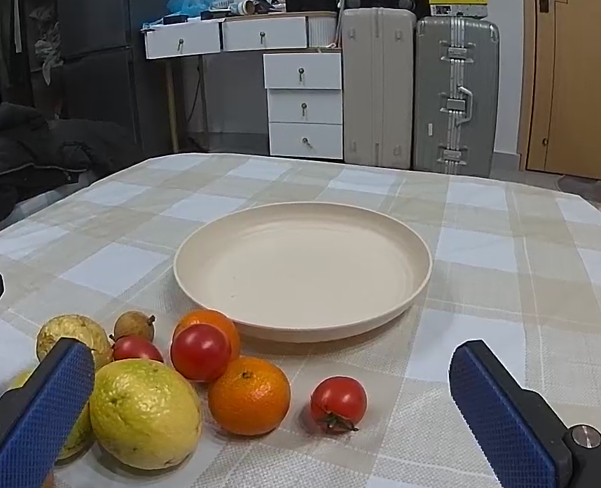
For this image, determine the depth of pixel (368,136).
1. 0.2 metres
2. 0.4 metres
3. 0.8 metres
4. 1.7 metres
4

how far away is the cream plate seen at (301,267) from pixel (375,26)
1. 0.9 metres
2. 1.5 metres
2

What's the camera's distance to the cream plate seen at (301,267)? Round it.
0.3 metres.

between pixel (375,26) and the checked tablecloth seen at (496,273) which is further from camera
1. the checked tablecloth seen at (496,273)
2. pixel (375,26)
2

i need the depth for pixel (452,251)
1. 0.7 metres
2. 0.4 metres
2

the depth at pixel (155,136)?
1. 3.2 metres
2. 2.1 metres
2

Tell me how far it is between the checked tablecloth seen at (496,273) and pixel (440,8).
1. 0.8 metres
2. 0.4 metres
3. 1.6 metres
3

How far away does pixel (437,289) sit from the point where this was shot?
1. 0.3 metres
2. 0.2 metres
1

